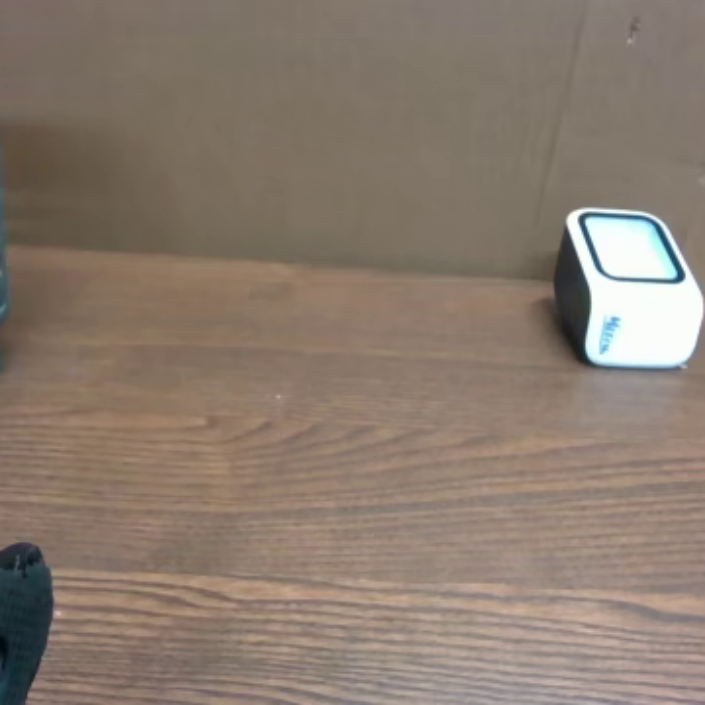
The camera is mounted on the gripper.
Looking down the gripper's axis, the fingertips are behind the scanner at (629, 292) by 36.8 cm.
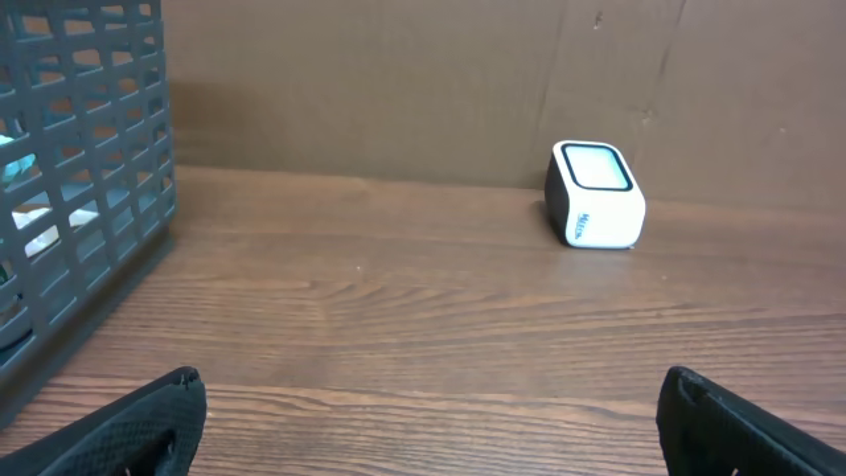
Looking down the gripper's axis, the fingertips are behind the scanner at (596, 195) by 37.2 cm.
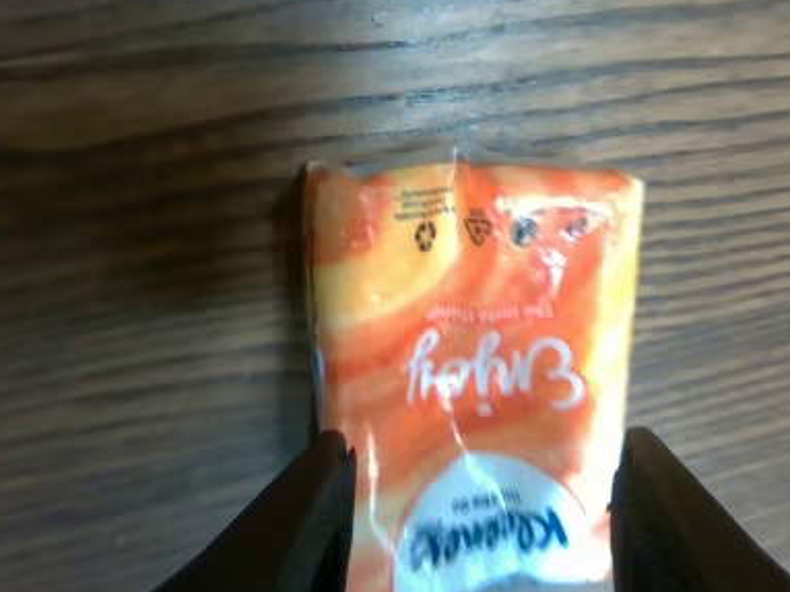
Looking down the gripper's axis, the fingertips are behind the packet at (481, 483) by 0.8 cm.
